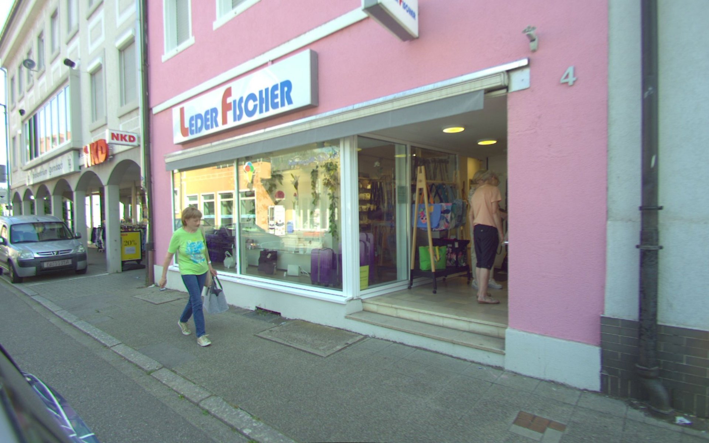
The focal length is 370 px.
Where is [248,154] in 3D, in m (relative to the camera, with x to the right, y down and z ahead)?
(-1.58, -1.01, 5.80)

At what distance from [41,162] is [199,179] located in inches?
423

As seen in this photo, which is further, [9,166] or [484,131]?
[9,166]

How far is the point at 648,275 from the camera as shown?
2693mm

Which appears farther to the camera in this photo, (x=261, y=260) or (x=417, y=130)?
(x=261, y=260)

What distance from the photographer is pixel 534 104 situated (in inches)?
126

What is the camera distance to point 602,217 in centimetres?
291

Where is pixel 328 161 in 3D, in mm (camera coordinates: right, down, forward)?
(-346, -933, 6070)

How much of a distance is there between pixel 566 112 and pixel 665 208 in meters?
1.01

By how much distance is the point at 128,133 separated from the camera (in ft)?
28.0

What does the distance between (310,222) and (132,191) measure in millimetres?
14352

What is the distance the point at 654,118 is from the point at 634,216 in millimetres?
696

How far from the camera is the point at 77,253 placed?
10.4 meters

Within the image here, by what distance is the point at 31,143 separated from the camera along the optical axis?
1624cm

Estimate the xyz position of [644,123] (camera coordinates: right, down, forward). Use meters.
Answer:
(2.20, -0.70, 2.73)

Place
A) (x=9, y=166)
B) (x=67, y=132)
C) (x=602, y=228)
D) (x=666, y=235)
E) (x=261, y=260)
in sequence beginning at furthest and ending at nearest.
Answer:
(x=9, y=166)
(x=67, y=132)
(x=261, y=260)
(x=602, y=228)
(x=666, y=235)

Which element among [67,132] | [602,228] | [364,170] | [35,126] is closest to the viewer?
[602,228]

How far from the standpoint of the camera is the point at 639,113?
275 centimetres

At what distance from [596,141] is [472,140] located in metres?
2.92

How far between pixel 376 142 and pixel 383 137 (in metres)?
0.57

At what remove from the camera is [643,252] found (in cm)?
271

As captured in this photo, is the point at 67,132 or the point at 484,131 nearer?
the point at 484,131

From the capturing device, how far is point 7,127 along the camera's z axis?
21162 millimetres
